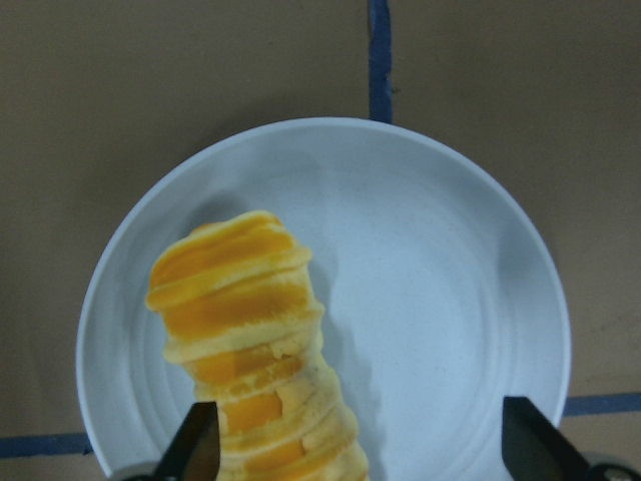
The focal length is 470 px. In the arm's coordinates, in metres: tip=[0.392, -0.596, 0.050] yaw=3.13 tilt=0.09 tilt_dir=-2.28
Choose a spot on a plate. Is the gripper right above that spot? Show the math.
Plate: at (435, 278)
Where the gripper would land: (342, 361)
Offset right in the image ≈ 0.044 m
Offset up in the image ≈ 0.038 m
Image right, in the arm's axes = (cos(yaw), sin(yaw)) = (cos(3.13), sin(3.13)) = (-1.000, 0.012)
Image up, in the arm's axes = (-sin(yaw), cos(yaw)) = (-0.012, -1.000)
Move = offset right · image right + offset up · image up = 0.044 · (-1.000, 0.012) + 0.038 · (-0.012, -1.000) = (-0.044, -0.037) m
Target = tip + move = (0.392, -0.596) + (-0.044, -0.037) = (0.348, -0.633) m
Distance to move = √((-0.044)² + (-0.037)²) = 0.057 m
Lined up (within 0.02 m)? 0.057 ≥ 0.02, so no
